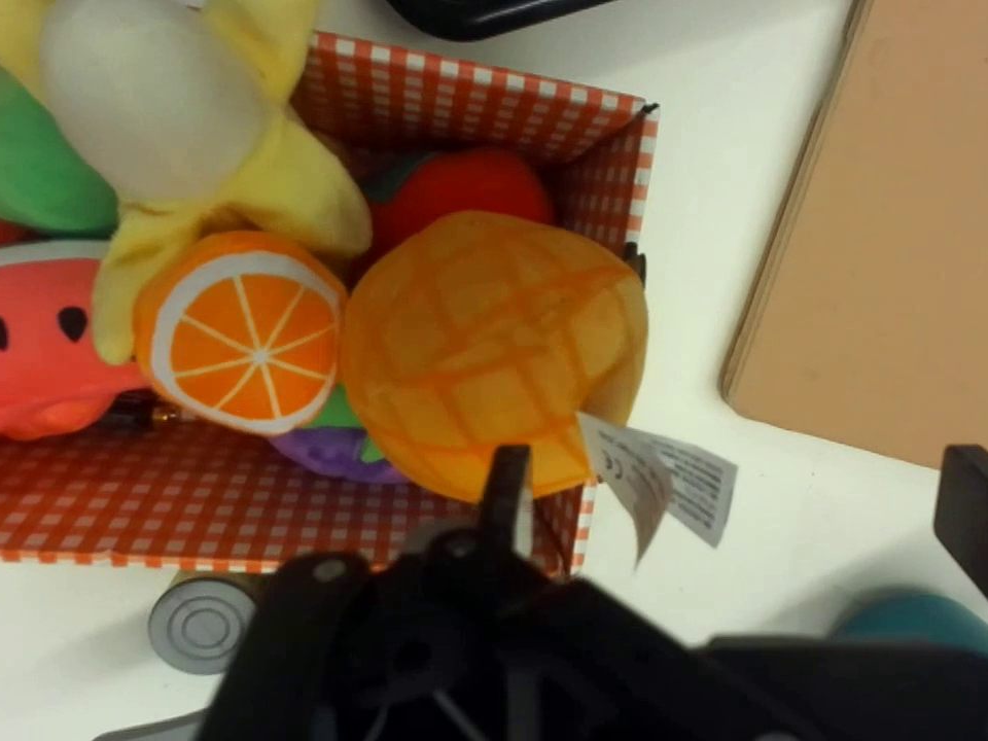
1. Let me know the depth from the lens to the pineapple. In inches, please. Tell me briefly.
That's 7.0in.
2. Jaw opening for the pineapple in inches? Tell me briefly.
Best guess: 3.2in.
